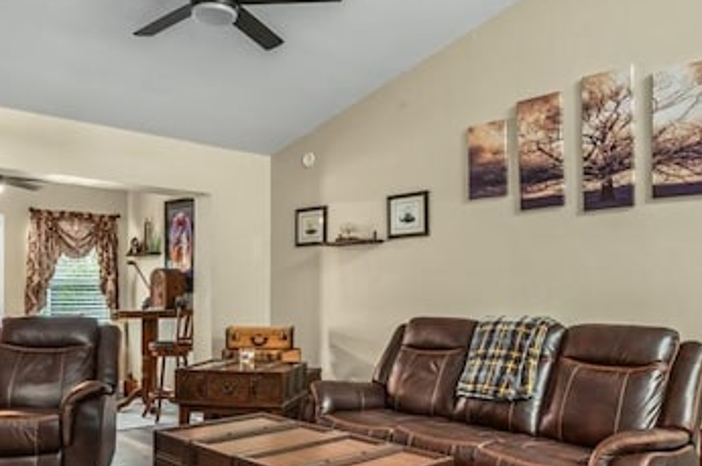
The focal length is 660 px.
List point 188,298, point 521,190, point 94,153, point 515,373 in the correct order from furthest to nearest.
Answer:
1. point 188,298
2. point 94,153
3. point 521,190
4. point 515,373

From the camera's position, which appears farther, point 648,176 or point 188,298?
point 188,298

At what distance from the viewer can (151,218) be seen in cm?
790

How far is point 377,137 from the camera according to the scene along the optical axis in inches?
216

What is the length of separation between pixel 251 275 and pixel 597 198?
3.43 metres

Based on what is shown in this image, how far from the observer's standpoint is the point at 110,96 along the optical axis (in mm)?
5062

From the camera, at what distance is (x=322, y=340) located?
5.81 metres

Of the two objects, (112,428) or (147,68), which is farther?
(147,68)

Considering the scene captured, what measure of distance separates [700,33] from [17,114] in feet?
15.0

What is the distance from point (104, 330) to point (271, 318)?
2.15 metres

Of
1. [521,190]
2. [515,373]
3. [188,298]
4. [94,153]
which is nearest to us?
[515,373]

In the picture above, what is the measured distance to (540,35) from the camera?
14.5ft

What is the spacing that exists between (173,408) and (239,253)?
184 centimetres

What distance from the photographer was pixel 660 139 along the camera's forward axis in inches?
148

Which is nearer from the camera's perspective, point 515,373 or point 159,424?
point 515,373

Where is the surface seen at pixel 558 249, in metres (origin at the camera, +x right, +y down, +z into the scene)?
(1.33, 0.11, 4.21)

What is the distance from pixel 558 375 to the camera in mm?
3593

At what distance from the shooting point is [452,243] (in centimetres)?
484

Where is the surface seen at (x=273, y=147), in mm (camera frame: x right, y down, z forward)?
(-726, -797, 6371)

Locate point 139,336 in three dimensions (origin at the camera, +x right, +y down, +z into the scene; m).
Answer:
(-2.43, 1.20, 7.64)

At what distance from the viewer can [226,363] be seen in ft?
16.0

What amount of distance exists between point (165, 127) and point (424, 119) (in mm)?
2177

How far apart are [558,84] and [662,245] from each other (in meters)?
1.24
